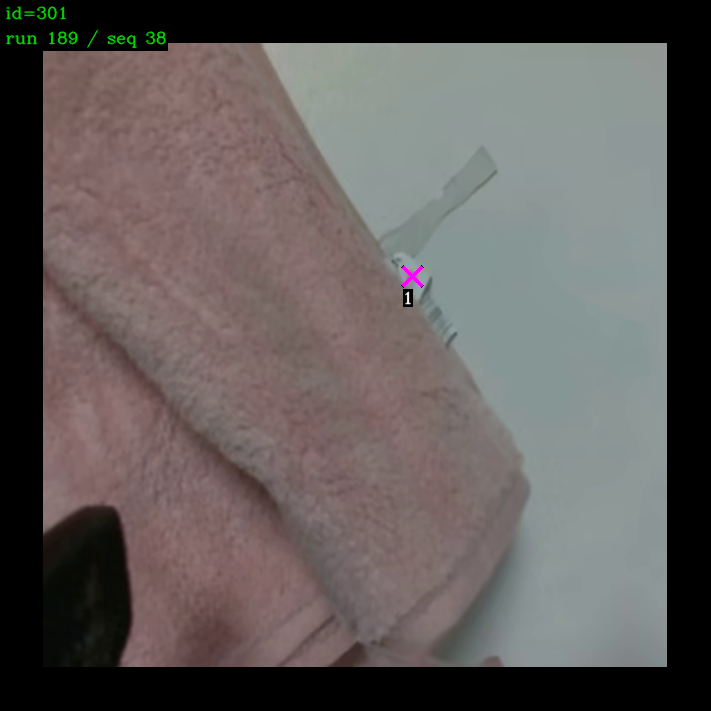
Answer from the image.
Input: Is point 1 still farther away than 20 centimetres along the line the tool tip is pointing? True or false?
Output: False.
